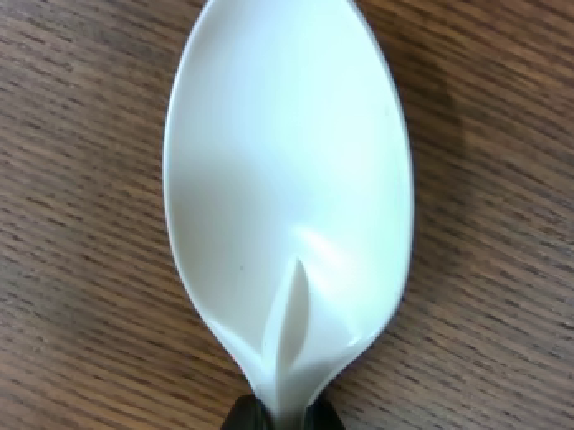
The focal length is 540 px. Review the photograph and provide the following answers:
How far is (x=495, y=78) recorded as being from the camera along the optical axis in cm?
8.2

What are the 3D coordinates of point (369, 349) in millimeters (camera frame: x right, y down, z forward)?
(14, 23, 93)

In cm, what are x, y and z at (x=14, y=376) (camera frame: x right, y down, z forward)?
(-5.1, 3.0, 9.9)

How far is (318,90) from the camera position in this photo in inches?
3.05

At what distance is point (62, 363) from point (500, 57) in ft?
0.298

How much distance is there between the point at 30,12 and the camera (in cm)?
8.4

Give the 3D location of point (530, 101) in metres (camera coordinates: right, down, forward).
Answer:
(0.037, -0.017, 0.082)

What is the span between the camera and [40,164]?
89 mm

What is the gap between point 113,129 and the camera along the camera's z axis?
87 mm

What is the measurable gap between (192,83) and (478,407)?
7.3cm

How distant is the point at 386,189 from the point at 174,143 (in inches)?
1.28

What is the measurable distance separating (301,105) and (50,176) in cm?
4.4

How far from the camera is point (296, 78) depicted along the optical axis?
7.8cm

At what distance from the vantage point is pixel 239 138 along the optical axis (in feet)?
0.266

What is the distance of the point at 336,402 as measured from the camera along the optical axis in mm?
95

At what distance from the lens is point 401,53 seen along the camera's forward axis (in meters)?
0.082

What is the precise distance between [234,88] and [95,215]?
33 millimetres

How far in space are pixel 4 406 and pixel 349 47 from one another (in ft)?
0.295
